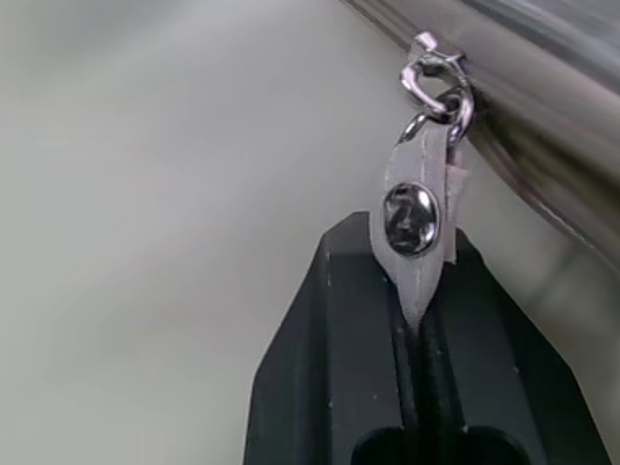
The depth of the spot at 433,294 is 7.1cm.
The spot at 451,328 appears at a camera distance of 6.7cm.
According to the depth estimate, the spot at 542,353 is 6.4cm from the camera.
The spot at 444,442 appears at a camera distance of 6.3cm.
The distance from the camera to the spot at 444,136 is 7.5cm.
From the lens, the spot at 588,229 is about 7.8cm away.
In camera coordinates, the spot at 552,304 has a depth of 8.3cm.
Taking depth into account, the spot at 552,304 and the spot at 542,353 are 2.1cm apart.
